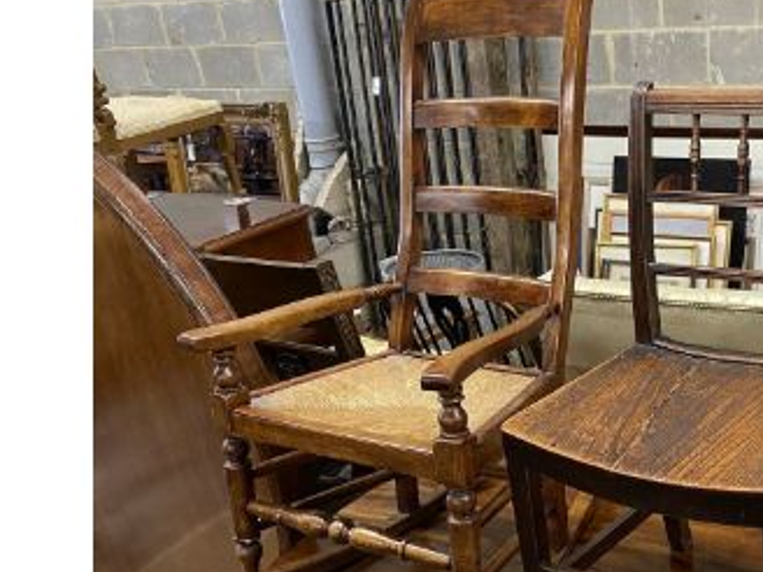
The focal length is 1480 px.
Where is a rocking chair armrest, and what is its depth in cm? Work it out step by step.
Pixel: (282, 319)
Edges: (182, 345), (398, 287)
Size in pixels = √((398 − 182)² + (345 − 287)²) = 224 px
Actual size ≈ 41.0 cm
Distance from the camera = focal length × actual size ÷ size in pixels = 1480 × 41.0 ÷ 224 = 270.9 cm
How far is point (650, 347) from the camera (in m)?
2.77
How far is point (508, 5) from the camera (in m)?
2.84
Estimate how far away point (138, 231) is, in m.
2.84
